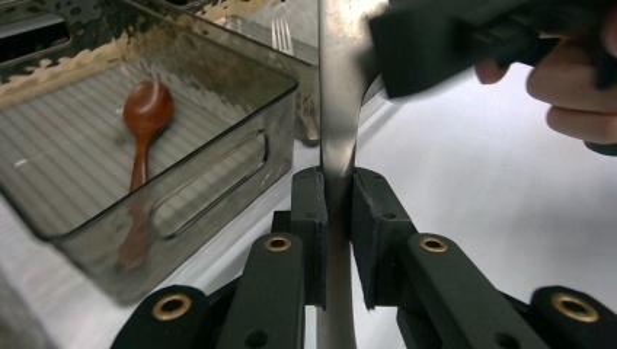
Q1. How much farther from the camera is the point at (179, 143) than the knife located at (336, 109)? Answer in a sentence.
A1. With the knife located at (336, 109) set to zero depth, the point at (179, 143) sits at 7 inches.

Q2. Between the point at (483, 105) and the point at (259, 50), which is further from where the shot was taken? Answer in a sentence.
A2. When the point at (259, 50) and the point at (483, 105) are compared by camera distance, the farther is the point at (483, 105).

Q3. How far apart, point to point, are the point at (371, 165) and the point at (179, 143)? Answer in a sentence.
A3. A string stretched from the point at (371, 165) to the point at (179, 143) would measure 6 inches.

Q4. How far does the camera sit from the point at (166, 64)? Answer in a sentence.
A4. From where the picture was taken, the point at (166, 64) is about 12 inches away.

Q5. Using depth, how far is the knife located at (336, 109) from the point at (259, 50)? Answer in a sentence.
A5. The knife located at (336, 109) and the point at (259, 50) are 6 inches apart.

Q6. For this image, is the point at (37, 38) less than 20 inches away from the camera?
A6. yes

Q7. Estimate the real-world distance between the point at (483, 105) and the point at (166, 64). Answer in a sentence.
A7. The distance from the point at (483, 105) to the point at (166, 64) is 13 inches.

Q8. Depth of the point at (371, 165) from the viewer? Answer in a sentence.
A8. Measured from the camera, the point at (371, 165) is 10 inches away.

